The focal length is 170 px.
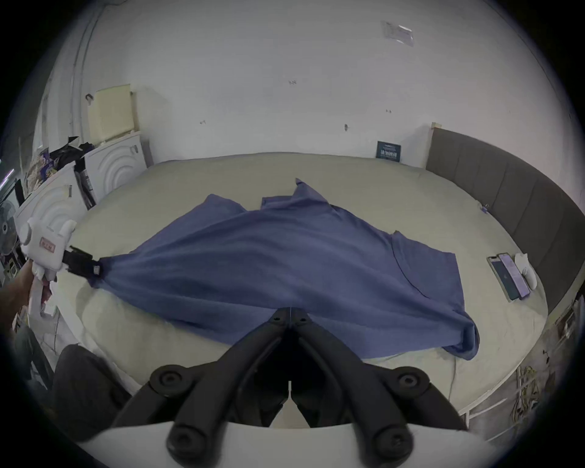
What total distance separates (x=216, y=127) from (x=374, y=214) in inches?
45.21

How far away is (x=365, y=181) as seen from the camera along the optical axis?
573mm

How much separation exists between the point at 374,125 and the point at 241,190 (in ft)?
3.125

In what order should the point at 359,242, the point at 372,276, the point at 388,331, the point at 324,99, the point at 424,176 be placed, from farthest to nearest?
the point at 324,99
the point at 424,176
the point at 359,242
the point at 372,276
the point at 388,331

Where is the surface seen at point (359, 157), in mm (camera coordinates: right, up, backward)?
(396, 451, -911)

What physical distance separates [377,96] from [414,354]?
1238 millimetres

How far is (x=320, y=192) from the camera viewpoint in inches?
19.39

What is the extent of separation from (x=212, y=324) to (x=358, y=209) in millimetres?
395

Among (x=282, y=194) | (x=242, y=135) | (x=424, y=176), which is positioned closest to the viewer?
(x=282, y=194)

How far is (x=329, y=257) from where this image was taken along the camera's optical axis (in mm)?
283

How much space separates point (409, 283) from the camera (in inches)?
9.50

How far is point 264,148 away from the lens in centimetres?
104.8

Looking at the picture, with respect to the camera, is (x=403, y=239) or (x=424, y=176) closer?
(x=403, y=239)

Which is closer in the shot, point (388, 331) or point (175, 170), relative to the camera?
point (388, 331)

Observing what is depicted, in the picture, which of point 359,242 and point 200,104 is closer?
point 359,242

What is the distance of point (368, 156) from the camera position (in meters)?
1.010

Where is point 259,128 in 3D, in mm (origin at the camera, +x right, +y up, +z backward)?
(-215, 681, -969)

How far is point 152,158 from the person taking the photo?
1107 millimetres

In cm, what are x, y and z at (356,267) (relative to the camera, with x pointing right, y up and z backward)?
(10.5, -5.4, -26.7)

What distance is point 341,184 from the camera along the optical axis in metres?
0.546

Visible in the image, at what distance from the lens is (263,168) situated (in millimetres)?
714

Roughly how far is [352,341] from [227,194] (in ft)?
1.623

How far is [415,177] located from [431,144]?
42.1 cm
